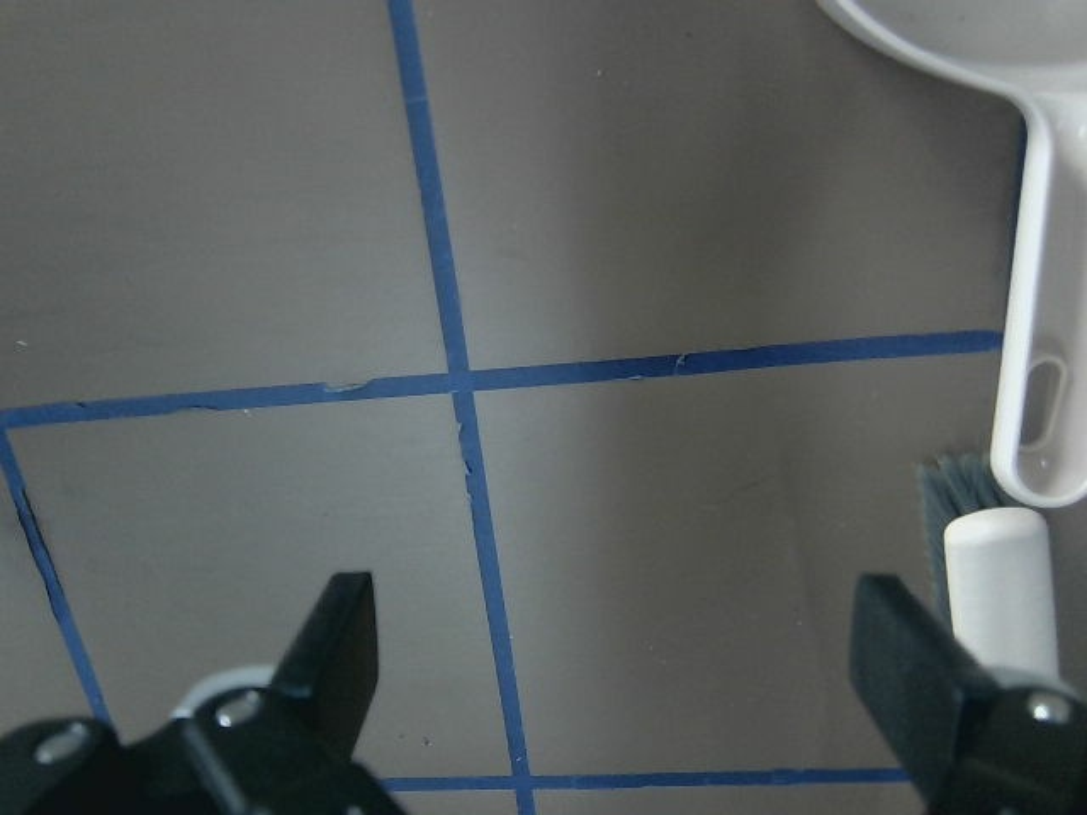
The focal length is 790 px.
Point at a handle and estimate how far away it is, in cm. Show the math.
Pixel: (1040, 425)
Opposite edges: (1038, 95), (1038, 505)
Size in pixels = 505 - 95 = 410 px
Real size ~ 16.4 cm
Distance from the camera = focal length * real size / size in pixels = 790 * 16.4 / 410 = 31.6 cm
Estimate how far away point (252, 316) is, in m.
0.34
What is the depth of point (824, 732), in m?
0.39
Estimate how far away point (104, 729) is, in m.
0.09
